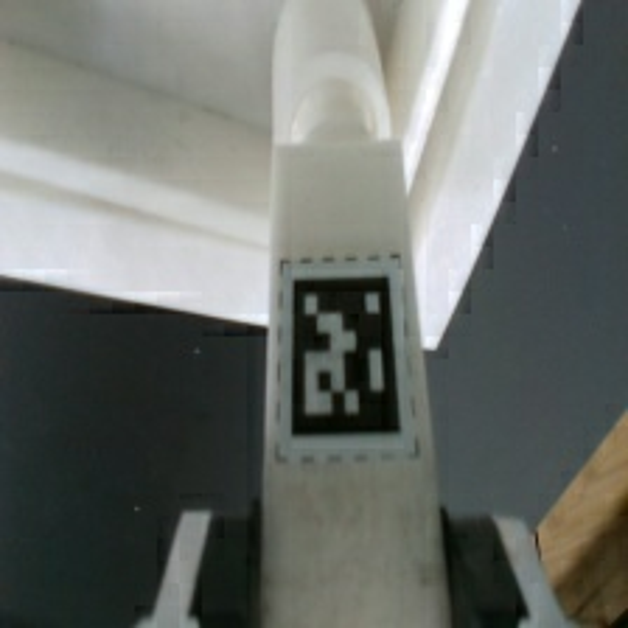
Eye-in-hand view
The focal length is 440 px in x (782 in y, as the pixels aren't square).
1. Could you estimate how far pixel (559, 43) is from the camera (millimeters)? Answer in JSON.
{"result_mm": 116}
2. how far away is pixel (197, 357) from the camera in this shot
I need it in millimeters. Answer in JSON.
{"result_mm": 203}
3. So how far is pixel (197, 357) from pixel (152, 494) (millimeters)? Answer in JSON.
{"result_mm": 76}
